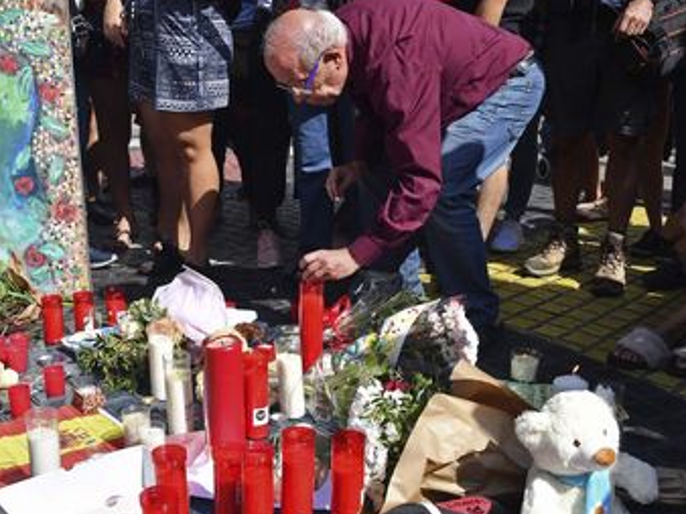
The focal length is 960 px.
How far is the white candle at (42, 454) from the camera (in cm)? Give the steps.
Opposite edges: (42, 426), (47, 473)
True size: about 12.5 cm
Size in the image = sqrt((47 - 42)^2 + (473 - 426)^2) = 47 px
Depth = focal length * true size / size in the image = 960 * 12.5 / 47 = 255.3 cm
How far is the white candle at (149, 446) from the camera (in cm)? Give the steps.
Opposite edges: (153, 427), (153, 485)
True size: about 15.9 cm
Size in the image = 485 - 427 = 58 px
Depth = focal length * true size / size in the image = 960 * 15.9 / 58 = 263.2 cm
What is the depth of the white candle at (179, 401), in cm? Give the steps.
Opposite edges: (178, 368), (177, 435)
True size: about 19.9 cm
Size in the image = sqrt((178 - 177)^2 + (435 - 368)^2) = 67 px
Depth = focal length * true size / size in the image = 960 * 19.9 / 67 = 285.1 cm
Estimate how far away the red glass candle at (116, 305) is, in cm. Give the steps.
Opposite edges: (111, 286), (116, 324)
True size: about 14.7 cm
Size in the image = sqrt((116 - 111)^2 + (324 - 286)^2) = 38 px
Depth = focal length * true size / size in the image = 960 * 14.7 / 38 = 371.4 cm
